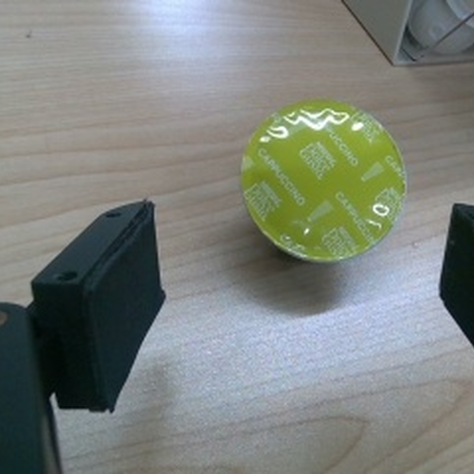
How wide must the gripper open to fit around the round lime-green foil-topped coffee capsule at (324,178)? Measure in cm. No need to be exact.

About 5 cm

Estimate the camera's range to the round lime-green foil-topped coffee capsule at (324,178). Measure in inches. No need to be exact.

About 5 in

